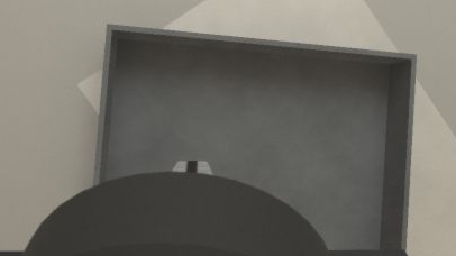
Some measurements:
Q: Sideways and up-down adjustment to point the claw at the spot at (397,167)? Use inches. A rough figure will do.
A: right 7 in / down 5 in
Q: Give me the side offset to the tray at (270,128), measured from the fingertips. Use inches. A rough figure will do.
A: right 2 in
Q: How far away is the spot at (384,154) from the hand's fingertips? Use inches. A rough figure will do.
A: 11 in
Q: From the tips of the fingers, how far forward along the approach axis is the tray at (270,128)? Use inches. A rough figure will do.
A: 8 in
